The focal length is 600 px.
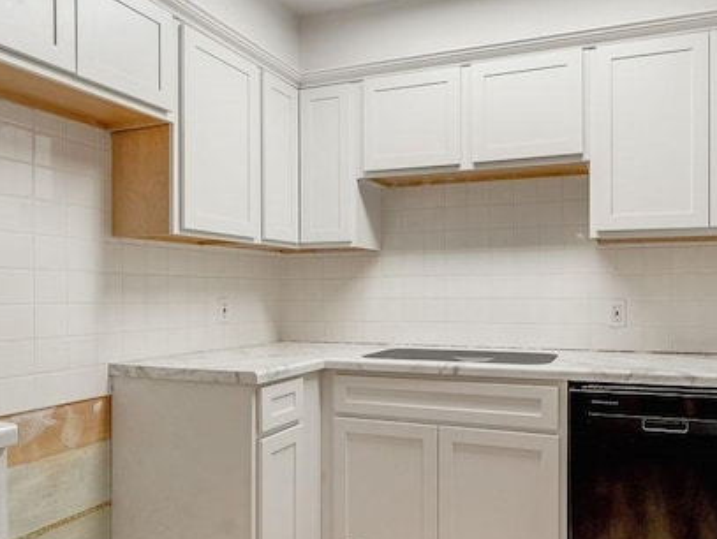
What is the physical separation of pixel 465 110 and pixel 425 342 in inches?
43.0

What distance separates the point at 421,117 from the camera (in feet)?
8.55

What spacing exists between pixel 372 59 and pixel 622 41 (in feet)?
3.68

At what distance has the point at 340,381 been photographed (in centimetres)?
236

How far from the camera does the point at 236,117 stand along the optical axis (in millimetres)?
2503

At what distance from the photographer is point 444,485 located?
85.0 inches

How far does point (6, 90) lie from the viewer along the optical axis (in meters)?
1.93

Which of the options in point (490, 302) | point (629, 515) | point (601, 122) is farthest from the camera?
point (490, 302)

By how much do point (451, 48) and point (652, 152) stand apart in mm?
977

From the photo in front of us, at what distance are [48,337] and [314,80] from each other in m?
1.60

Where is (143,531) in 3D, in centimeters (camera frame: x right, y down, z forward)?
(-75, 93, 217)

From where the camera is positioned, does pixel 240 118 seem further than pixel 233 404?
Yes

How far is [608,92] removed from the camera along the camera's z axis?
2.25m

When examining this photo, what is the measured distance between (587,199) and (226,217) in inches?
60.5

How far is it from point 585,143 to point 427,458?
4.50 feet

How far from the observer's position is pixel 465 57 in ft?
8.28

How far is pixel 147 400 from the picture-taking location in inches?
85.7

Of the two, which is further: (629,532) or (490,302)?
(490,302)

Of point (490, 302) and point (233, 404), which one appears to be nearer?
point (233, 404)

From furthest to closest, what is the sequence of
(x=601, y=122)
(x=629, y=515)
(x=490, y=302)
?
(x=490, y=302) → (x=601, y=122) → (x=629, y=515)

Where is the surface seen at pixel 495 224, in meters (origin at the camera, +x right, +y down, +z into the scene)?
(0.65, -0.21, 2.74)

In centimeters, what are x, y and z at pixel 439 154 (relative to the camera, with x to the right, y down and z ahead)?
(35, -49, 256)

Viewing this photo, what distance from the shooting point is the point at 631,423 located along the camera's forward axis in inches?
73.9
